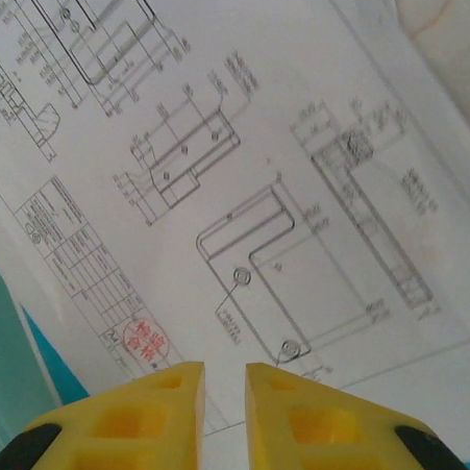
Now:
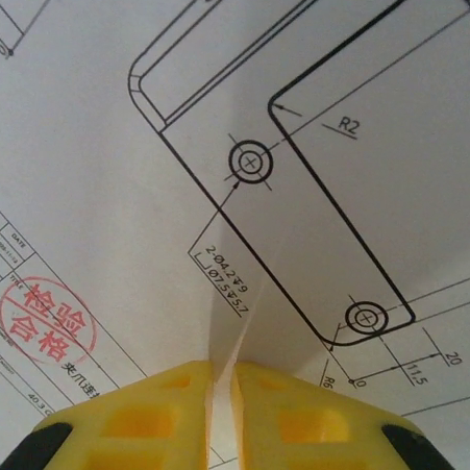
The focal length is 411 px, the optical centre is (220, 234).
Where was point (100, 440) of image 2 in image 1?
on the gripper
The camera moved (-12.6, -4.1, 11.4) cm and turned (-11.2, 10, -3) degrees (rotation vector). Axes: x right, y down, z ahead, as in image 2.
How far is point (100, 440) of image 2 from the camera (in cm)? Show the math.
Same point in image 1: it moves with the camera, so can't triangulate
Estimated depth: about 6.0 cm
